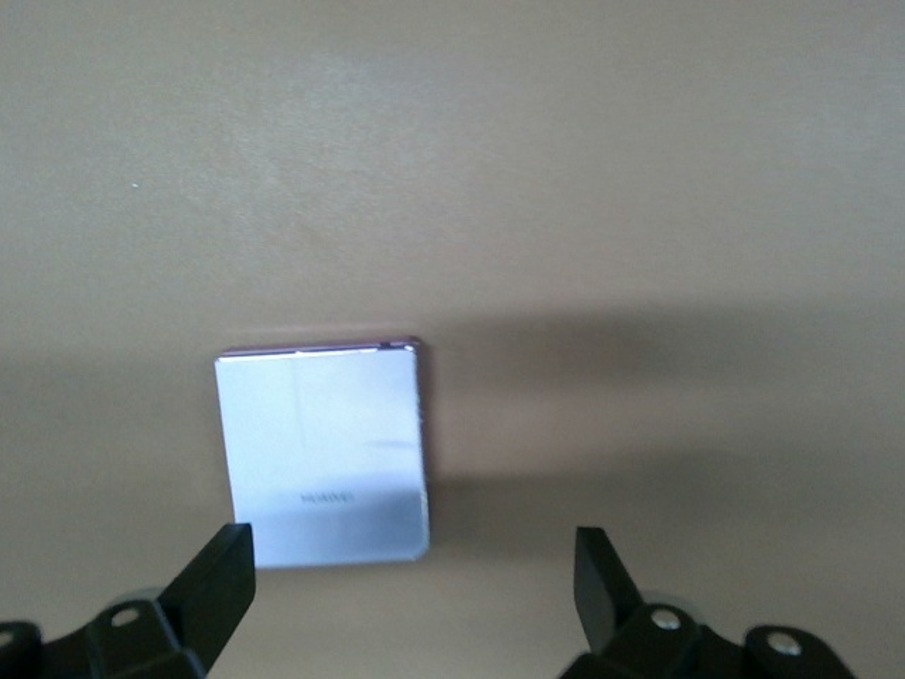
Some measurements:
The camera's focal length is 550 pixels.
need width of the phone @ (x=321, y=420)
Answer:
3.0 inches
